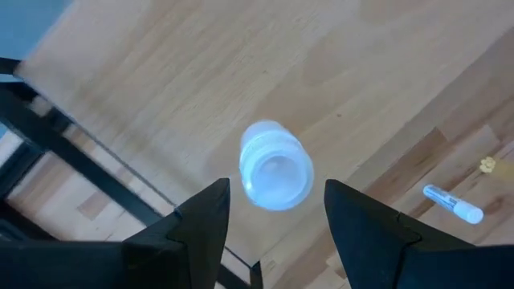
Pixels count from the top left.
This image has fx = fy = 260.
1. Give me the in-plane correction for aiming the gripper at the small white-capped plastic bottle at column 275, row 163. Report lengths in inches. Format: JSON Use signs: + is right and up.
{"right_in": -0.1, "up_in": 0.4}
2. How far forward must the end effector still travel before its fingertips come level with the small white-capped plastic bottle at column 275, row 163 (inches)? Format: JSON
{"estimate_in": 0.2}
